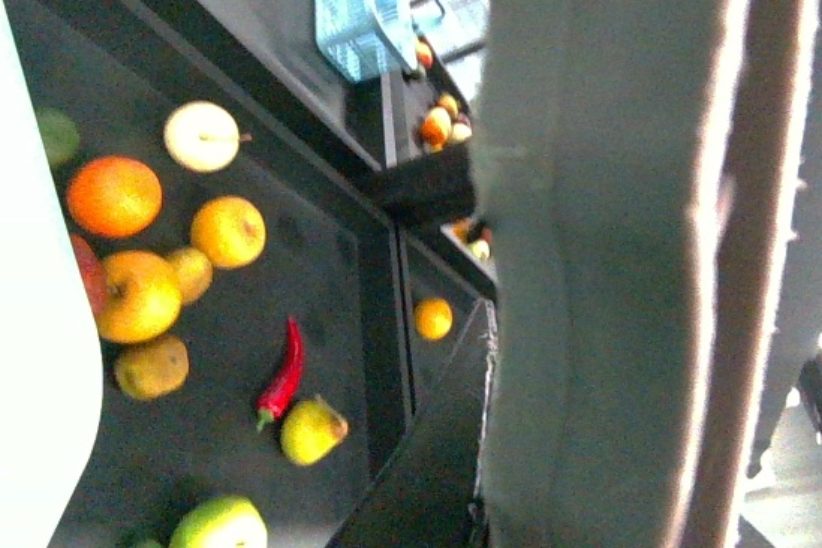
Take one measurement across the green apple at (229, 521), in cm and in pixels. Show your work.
Actual span ≈ 7.0 cm
Edges: (180, 521), (262, 521)
Span in the image = 262 − 180 = 82 px
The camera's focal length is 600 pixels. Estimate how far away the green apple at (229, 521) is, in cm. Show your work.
Distance = focal length × actual span / span in the image = 600 × 7.0 / 82 = 51.2 cm
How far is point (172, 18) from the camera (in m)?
0.739
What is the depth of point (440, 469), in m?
0.068
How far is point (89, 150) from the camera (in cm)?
59.4
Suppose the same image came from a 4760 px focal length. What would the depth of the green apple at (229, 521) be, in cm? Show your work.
Distance = focal length × actual span / span in the image = 4760 × 7.0 / 82 = 406.3 cm
